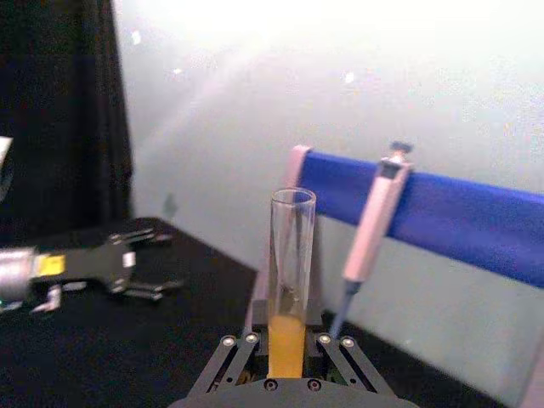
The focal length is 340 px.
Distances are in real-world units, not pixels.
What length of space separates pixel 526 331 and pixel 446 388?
11.5 centimetres

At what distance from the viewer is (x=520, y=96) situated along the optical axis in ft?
1.097

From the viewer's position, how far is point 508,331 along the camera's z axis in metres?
0.378

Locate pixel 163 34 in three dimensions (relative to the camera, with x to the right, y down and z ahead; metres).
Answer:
(-0.237, -0.379, 0.742)

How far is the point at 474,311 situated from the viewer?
398 mm

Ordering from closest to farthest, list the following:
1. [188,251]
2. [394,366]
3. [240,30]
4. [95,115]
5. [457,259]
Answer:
1. [457,259]
2. [394,366]
3. [240,30]
4. [188,251]
5. [95,115]

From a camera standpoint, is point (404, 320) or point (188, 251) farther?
point (188, 251)

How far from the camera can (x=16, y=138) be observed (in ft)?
2.605

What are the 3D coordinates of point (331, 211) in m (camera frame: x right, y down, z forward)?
(0.068, 0.008, 0.368)

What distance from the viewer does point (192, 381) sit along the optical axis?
0.388 meters

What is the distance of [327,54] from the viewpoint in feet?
1.564

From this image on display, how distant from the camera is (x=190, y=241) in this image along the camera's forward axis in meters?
0.758

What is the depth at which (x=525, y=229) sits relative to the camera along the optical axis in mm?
251

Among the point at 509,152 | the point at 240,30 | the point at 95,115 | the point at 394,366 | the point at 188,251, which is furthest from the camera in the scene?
the point at 95,115

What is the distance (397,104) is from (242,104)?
290 mm

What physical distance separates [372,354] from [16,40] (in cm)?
97.2

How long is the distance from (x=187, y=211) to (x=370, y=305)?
481 mm

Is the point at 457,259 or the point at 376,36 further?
the point at 376,36

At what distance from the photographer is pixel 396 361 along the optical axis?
442 mm

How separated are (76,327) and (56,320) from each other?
0.128ft

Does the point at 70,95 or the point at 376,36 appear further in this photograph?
the point at 70,95

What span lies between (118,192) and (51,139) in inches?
8.24

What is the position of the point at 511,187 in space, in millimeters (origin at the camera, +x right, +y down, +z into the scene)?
(257, -18, 352)
